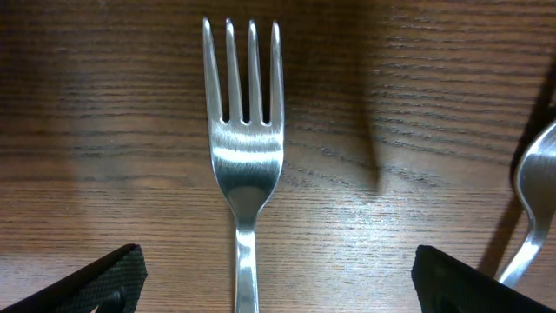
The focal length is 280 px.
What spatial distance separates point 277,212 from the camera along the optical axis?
4.59 inches

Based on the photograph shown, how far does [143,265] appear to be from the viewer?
96 mm

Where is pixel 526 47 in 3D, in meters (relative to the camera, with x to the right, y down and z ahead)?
(0.081, -0.035, 0.091)

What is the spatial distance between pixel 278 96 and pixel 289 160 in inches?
0.99

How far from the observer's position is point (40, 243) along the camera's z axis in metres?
0.12

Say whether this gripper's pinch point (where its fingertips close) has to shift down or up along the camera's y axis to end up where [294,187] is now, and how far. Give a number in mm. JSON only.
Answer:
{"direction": "up", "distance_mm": 22}

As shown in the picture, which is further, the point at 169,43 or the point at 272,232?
the point at 272,232

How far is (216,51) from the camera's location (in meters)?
0.09

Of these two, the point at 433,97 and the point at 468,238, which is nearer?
the point at 433,97

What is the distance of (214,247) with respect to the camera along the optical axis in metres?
0.12

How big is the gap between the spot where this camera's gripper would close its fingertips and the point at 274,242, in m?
0.03

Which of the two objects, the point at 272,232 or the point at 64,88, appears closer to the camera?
the point at 64,88

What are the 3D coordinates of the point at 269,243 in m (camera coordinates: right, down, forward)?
(-0.002, 0.038, 0.123)

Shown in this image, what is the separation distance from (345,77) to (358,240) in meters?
0.07

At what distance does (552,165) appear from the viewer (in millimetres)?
104

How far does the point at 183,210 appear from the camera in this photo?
11.6 centimetres

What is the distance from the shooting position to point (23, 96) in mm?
97

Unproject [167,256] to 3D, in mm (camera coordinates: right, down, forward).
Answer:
(-49, 45, 126)

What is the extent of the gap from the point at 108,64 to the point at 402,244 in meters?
0.14

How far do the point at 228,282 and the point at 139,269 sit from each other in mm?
51

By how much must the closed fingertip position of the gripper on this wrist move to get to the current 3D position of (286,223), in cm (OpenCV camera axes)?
(0.5, -0.6, 2.4)

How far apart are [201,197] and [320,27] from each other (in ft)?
0.25

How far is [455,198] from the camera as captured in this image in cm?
11.4

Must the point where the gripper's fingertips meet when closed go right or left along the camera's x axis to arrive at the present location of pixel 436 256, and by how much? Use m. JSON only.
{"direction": "right", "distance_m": 0.047}
